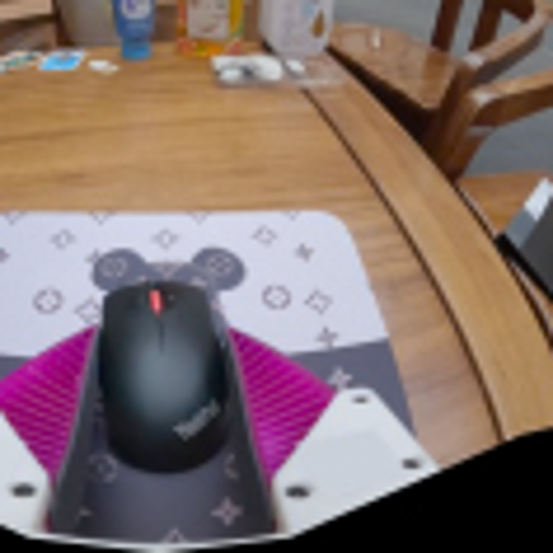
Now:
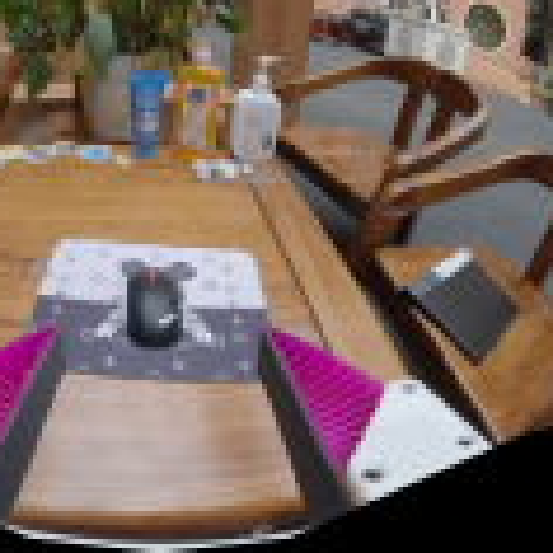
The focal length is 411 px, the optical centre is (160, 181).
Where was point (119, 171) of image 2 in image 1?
[97, 81]
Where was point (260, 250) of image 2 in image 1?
[351, 206]
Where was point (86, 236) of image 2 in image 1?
[33, 207]
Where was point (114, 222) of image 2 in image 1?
[85, 171]
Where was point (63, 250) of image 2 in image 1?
out of view
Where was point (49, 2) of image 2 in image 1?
out of view
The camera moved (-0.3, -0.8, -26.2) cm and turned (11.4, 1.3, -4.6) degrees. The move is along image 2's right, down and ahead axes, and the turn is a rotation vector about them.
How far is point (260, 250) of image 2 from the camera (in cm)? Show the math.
In image 1: (351, 206)
Lens distortion: too large to triangulate
Estimated depth ~ 53.5 cm
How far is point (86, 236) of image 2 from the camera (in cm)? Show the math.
In image 1: (33, 207)
Lens distortion: small
Corrected for the turn = (33, 207) rotated by (-11.4, -1.3, 4.6) degrees = (13, 280)
Parallax in x = 13 - 86 = -73 px
Pixels from centre = 13 - 160 = -147 px
Depth = (focal length * move right - pixels from centre * move ahead) / parallax = (411 * (-0.3) - (-147) * (-26.2)) / (-73) = (-123.3 - 3851.4) / (-73) = -3974.7 / (-73) = 54.4 cm
